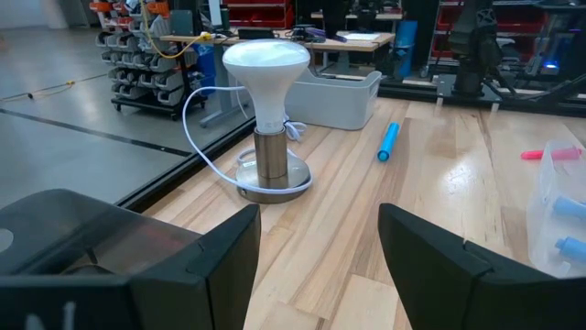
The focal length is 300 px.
Before grasping, in my camera's picture, do I need to go up or down to point straight at the lamp at (265, 63)? Reply in plain English.
Answer:
In the wrist camera image, pointing straight at the lamp at (265, 63) requires the gripper to move up.
What's the depth to the lamp at (265, 63)? Reply in plain English.
Answer:
From the viewpoint of this photo, the lamp at (265, 63) is 29.2 centimeters away.
By how much, and which way, is the lamp at (265, 63) off to the side of the gripper? Reply in plain English.
Answer:
To line the gripper up with the lamp at (265, 63), it needs to move 4.0 centimeters to the left.
